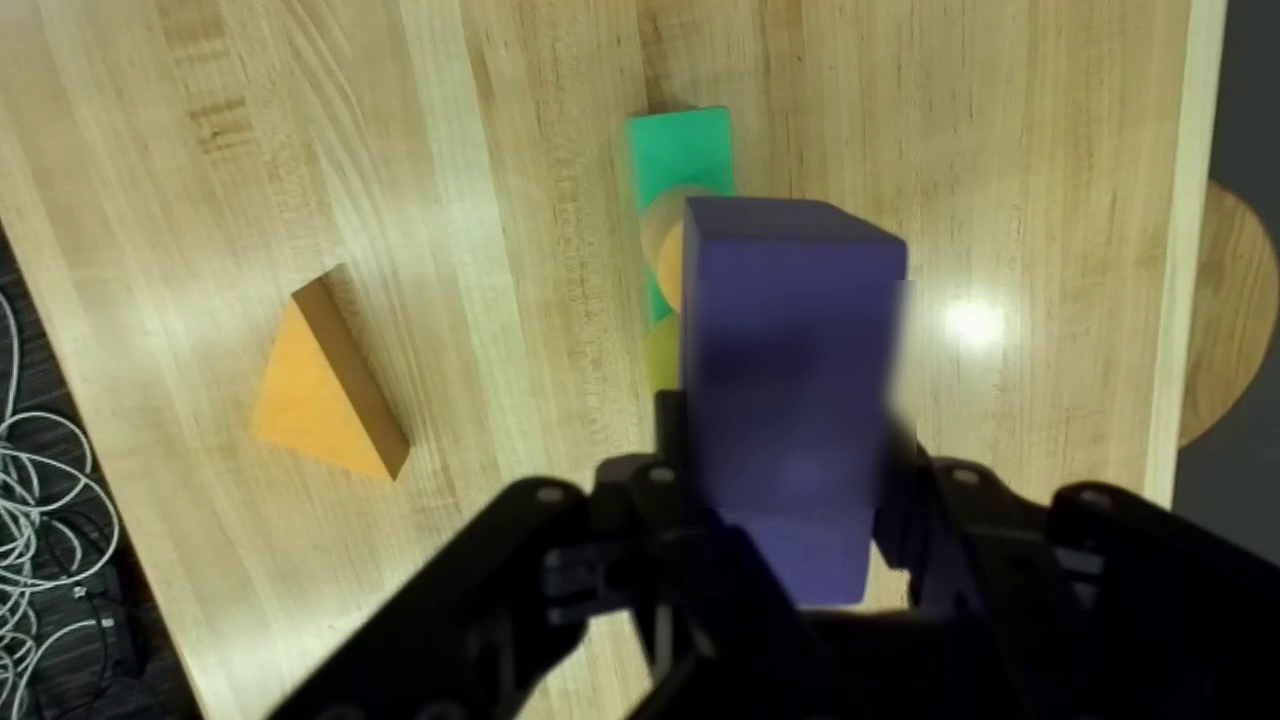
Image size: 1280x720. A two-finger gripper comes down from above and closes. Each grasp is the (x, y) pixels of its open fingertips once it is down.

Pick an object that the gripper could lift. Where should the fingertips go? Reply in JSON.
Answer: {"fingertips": [[245, 390], [372, 336]]}

